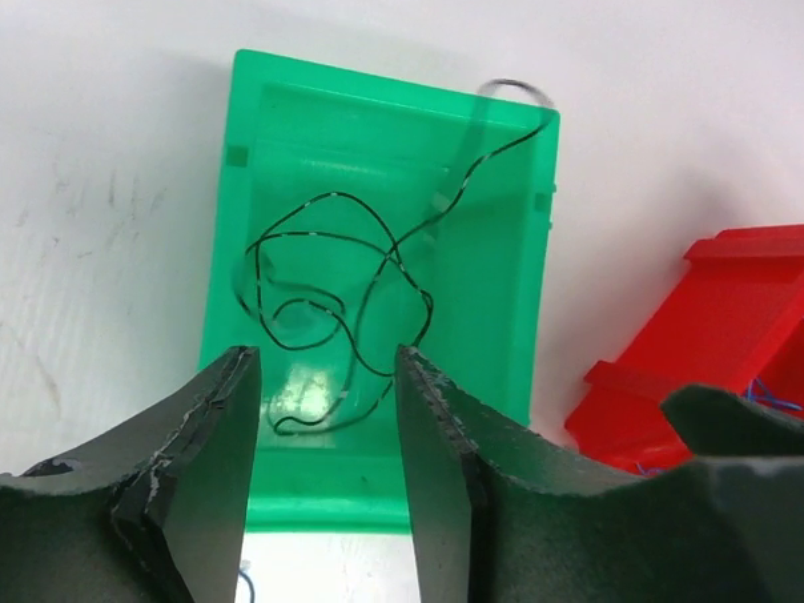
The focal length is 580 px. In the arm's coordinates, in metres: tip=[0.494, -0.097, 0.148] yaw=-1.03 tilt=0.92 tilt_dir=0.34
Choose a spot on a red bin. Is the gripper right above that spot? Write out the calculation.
Red bin: pixel (774, 276)
Going straight down, the gripper lands at: (263, 336)
Offset right in the image ≈ 0.228 m
Offset up in the image ≈ 0.028 m
Image right, in the arm's axes = (cos(yaw), sin(yaw)) = (cos(-1.03), sin(-1.03)) = (0.515, -0.857)
Image up, in the arm's axes = (-sin(yaw), cos(yaw)) = (0.857, 0.515)
Move = offset right · image right + offset up · image up = 0.228 · (0.515, -0.857) + 0.028 · (0.857, 0.515) = (0.141, -0.181) m
Goal = tip + move = (0.494, -0.097) + (0.141, -0.181) = (0.635, -0.278) m
Distance to move = √(0.141² + (-0.181)²) = 0.229 m
Lined up (within 0.02 m)? 0.229 ≥ 0.02, so no
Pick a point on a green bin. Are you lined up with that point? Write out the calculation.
Green bin: pixel (377, 137)
Going straight down, the gripper lands at: (263, 336)
Offset right in the image ≈ 0.043 m
Offset up in the image ≈ 0.085 m
Image right, in the arm's axes = (cos(yaw), sin(yaw)) = (cos(-1.03), sin(-1.03)) = (0.515, -0.857)
Image up, in the arm's axes = (-sin(yaw), cos(yaw)) = (0.857, 0.515)
Move = offset right · image right + offset up · image up = 0.043 · (0.515, -0.857) + 0.085 · (0.857, 0.515) = (0.095, 0.007) m
Goal = tip + move = (0.494, -0.097) + (0.095, 0.007) = (0.589, -0.090) m
Distance to move = √(0.095² + 0.007²) = 0.095 m
Lined up (within 0.02 m)? 0.095 ≥ 0.02, so no
